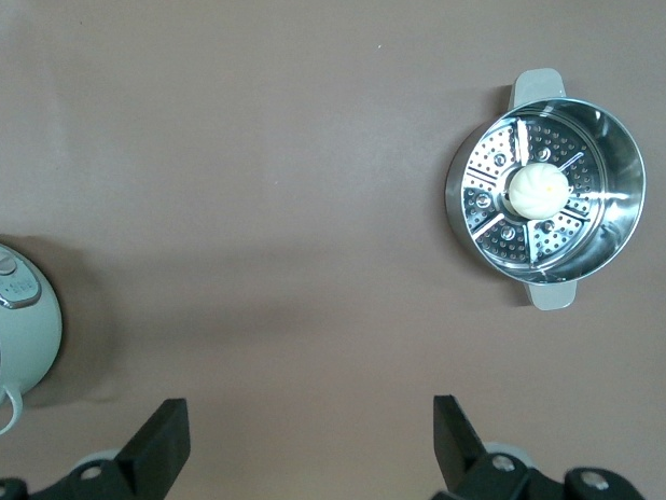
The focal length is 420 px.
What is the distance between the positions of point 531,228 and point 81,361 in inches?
27.67

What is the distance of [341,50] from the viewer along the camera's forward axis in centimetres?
57.4

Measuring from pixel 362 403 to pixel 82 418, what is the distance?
0.434 m

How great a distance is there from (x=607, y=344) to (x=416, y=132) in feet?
1.436

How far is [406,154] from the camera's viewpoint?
59.2 centimetres

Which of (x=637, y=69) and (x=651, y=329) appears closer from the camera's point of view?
(x=637, y=69)

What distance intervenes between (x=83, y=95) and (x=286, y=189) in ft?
1.012

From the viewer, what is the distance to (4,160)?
0.593m

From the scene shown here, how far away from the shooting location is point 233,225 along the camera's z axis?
60.6 cm

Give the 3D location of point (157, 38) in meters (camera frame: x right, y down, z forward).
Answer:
(-0.240, -0.290, 0.571)

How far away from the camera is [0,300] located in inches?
19.79

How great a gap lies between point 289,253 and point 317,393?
0.724ft

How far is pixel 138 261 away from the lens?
612 millimetres

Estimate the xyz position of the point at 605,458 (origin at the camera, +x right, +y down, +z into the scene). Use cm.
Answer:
(43.7, 33.5, 65.4)

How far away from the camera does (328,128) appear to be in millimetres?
587

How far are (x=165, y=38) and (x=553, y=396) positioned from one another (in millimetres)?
776

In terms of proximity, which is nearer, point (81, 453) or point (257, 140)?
point (257, 140)

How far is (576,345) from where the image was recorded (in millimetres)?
629

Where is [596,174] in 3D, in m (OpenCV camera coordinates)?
(0.379, -0.109, 0.589)

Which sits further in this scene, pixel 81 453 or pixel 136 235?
pixel 81 453

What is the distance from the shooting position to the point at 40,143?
1.936 feet
